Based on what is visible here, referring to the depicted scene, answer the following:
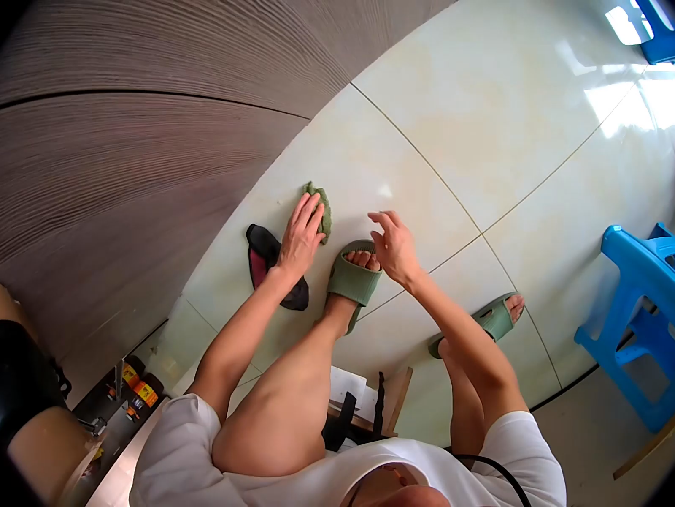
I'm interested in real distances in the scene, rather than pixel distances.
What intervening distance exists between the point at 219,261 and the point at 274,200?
0.851 ft

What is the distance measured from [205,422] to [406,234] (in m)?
0.381

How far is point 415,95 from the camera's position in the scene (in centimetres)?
39.2

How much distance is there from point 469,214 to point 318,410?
0.439 m

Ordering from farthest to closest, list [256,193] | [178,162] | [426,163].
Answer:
[256,193] > [426,163] > [178,162]

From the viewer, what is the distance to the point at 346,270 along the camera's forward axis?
20.38 inches

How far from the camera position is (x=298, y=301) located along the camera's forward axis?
23.89 inches

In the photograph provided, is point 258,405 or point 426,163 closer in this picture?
point 258,405

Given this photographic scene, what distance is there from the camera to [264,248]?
1.930 ft

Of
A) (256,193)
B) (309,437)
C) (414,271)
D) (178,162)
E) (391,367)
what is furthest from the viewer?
(391,367)

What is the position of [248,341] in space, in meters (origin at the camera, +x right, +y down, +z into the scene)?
(-0.140, 0.138, 0.375)

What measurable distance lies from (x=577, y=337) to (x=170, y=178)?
3.213 ft

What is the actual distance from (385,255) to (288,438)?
31.2 centimetres

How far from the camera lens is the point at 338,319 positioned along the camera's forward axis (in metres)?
0.512

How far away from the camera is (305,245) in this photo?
47.0 centimetres

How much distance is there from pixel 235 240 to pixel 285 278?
9.72 inches

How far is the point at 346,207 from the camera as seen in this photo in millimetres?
518

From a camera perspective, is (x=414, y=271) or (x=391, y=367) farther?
(x=391, y=367)

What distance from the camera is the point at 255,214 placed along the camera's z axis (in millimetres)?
575

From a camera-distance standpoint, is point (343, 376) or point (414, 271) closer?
point (414, 271)

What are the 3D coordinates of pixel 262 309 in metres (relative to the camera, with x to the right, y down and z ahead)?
(-0.124, 0.093, 0.407)

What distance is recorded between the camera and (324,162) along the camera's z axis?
491 mm

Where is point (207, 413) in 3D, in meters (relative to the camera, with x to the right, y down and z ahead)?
(-0.135, 0.166, 0.206)
